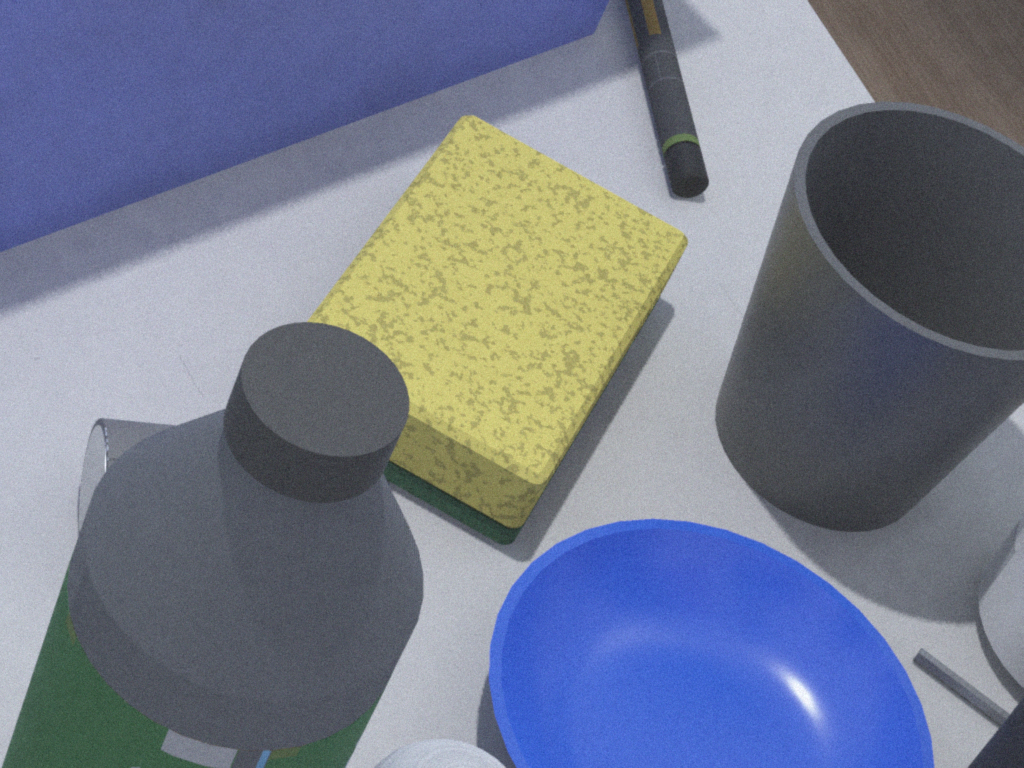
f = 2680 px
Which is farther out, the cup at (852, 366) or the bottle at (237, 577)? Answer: The cup.
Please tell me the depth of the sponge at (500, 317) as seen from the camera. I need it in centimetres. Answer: Approximately 67.7 cm.
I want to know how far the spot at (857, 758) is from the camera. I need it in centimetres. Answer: Approximately 64.6 cm.
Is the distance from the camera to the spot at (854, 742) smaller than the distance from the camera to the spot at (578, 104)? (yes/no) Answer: Yes.
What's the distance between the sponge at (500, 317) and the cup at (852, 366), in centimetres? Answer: Approximately 9.0 cm.
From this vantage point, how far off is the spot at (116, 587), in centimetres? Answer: Approximately 47.6 cm.
